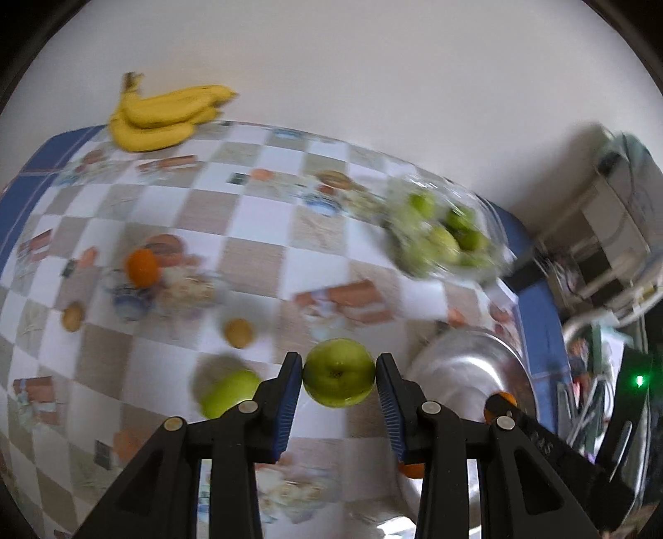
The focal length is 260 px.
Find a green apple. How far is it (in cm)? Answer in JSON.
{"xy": [339, 372], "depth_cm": 10.9}
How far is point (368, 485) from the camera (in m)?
0.18
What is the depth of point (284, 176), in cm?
30.7
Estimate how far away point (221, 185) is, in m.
0.27
